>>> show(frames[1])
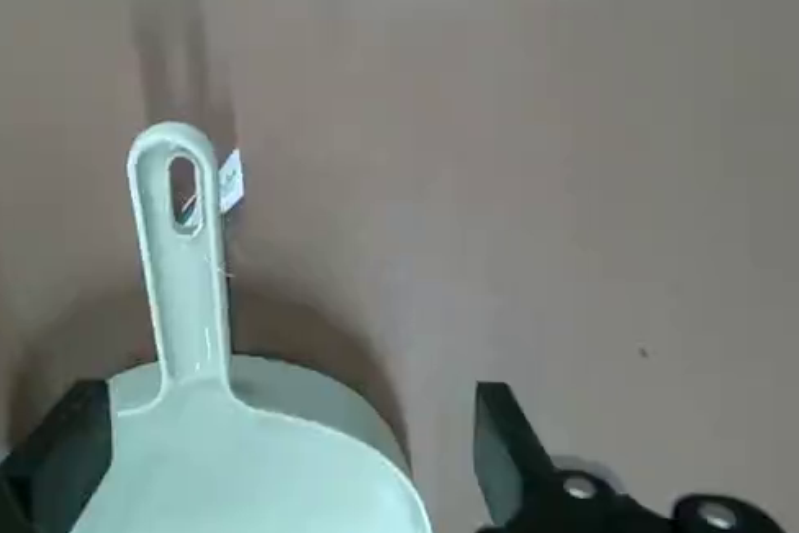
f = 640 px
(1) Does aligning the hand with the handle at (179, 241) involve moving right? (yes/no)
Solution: No
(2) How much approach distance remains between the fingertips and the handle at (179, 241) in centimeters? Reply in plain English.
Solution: 9.6cm in the pointing direction.
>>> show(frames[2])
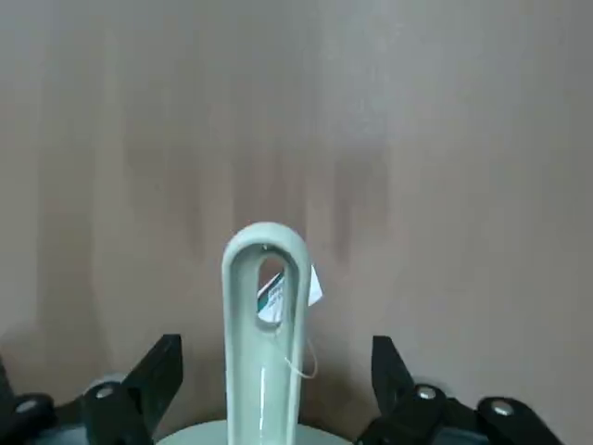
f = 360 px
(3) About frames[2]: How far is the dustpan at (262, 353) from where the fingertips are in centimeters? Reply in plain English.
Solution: Around 0.8cm to the dustpan at (262, 353).
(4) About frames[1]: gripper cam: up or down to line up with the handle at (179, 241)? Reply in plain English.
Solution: In the picture, up.
